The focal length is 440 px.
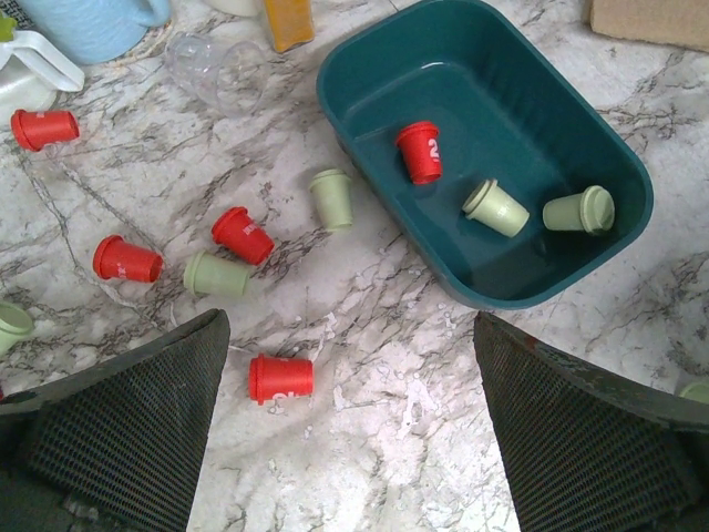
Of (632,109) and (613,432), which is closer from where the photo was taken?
(613,432)

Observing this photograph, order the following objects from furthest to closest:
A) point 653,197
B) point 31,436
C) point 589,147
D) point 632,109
point 632,109
point 589,147
point 653,197
point 31,436

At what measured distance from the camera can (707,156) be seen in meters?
0.37

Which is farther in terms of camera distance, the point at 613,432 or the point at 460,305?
the point at 460,305

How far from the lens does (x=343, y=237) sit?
1.179ft

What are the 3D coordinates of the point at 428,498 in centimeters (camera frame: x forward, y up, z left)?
(30.2, -16.1, -5.2)

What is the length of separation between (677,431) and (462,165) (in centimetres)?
33.9

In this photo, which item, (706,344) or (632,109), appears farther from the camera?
(632,109)

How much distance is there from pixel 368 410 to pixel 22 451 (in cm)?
27.7

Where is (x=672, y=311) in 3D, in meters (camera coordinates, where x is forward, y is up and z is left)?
(0.333, -0.034, -0.248)

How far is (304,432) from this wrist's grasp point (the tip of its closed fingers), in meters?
0.20

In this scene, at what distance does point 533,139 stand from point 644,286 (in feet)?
0.49

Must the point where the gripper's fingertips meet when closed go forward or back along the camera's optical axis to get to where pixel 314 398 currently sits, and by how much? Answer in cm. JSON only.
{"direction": "forward", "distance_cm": 17.4}

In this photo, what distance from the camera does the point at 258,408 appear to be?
32.3cm

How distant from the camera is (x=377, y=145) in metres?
0.38

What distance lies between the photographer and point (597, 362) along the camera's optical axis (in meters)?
0.32

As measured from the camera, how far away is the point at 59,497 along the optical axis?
70 millimetres

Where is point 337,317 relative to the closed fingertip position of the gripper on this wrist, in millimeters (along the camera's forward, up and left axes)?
(191, -21, 7)

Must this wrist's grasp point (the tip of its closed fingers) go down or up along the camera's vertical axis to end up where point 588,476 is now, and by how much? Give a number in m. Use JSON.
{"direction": "down", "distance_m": 0.018}

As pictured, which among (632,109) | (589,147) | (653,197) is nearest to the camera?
(653,197)

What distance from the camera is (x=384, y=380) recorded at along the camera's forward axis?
32.6 centimetres

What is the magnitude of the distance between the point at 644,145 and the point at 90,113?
503mm

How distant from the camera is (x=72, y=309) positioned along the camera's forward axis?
0.35 metres

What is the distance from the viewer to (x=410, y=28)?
355 millimetres

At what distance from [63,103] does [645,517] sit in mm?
506

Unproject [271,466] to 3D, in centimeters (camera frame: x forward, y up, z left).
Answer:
(31.1, -14.3, 5.9)

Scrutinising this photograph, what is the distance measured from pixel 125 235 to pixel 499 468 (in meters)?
0.35
